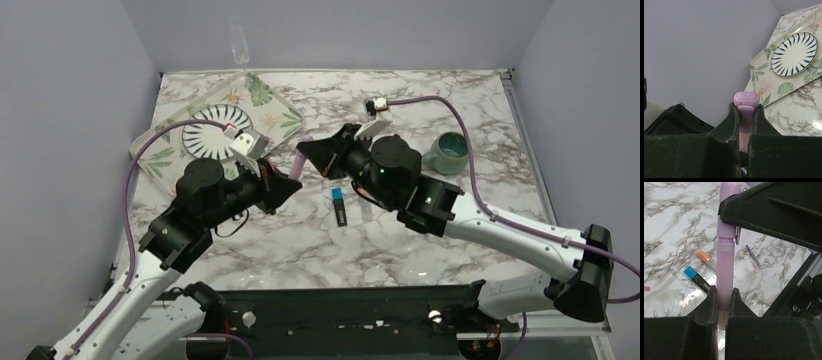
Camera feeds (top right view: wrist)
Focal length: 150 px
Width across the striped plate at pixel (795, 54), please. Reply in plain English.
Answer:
I'd say 8.0 inches.
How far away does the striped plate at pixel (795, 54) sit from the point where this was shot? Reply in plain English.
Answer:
Roughly 22.6 inches.
